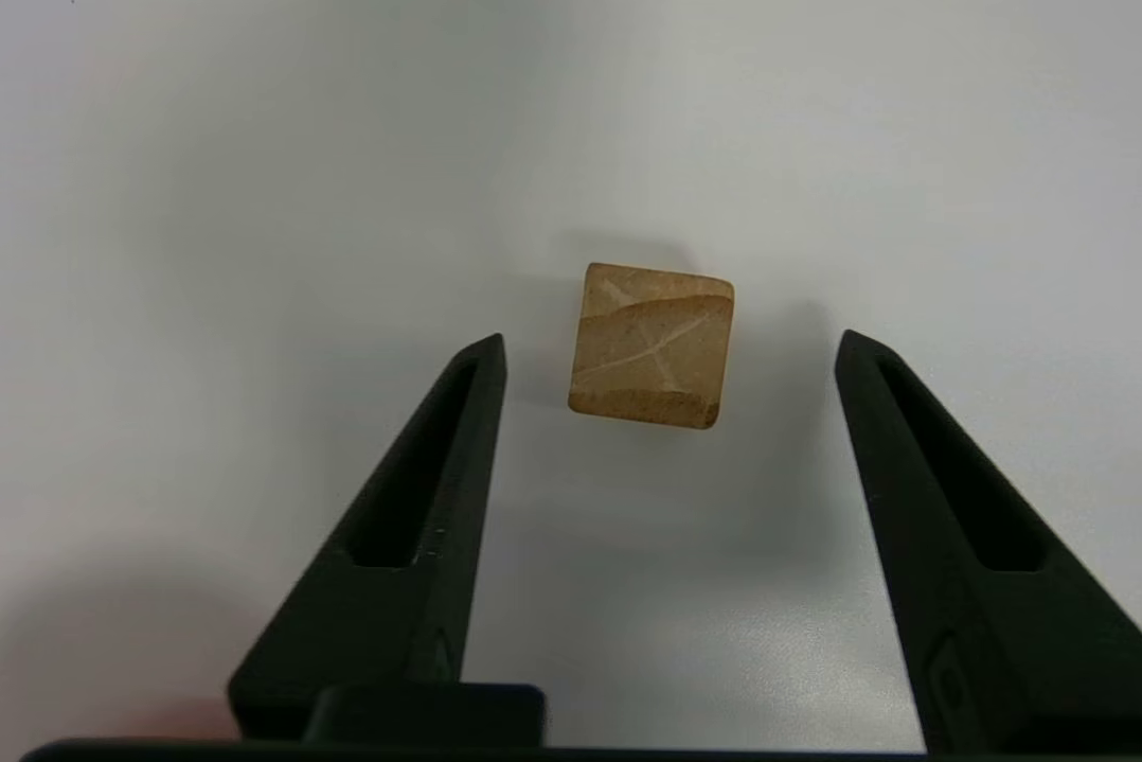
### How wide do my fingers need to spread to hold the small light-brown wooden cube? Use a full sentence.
To grasp the small light-brown wooden cube, the gripper must open about 0.024 m.

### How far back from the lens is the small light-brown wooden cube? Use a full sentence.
The distance between the lens and the small light-brown wooden cube is 0.111 m.

